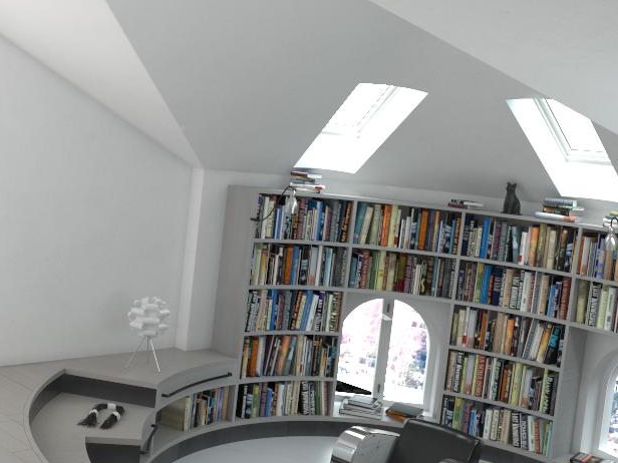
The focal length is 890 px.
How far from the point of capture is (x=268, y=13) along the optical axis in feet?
16.8

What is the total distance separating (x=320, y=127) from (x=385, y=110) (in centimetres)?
65

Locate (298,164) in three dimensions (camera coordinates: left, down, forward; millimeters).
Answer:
(91, -561, 7478)

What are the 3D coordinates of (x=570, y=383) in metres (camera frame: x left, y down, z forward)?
(-2.08, 1.21, 7.34)

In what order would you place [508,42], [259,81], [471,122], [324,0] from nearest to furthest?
[508,42] < [324,0] < [259,81] < [471,122]

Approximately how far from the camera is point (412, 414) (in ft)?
25.4

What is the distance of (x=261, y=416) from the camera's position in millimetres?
7384

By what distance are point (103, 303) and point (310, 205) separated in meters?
1.95

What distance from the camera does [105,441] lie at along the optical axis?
542 cm

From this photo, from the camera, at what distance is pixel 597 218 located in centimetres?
740

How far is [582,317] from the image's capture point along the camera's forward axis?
718 centimetres

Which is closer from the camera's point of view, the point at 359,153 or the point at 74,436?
the point at 74,436

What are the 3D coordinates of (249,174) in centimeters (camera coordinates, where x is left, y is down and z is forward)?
(50, -47, 736)

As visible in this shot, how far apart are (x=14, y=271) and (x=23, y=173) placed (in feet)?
2.22

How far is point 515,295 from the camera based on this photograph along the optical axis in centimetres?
749

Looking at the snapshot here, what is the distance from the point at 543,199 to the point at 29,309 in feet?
13.9

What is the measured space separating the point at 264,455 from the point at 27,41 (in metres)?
3.60

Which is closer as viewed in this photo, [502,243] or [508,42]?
[508,42]

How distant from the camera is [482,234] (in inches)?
298

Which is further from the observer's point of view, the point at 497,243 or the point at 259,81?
the point at 497,243

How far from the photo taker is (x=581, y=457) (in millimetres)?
7243

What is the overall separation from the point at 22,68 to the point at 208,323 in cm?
260

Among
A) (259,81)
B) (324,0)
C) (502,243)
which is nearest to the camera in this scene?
(324,0)
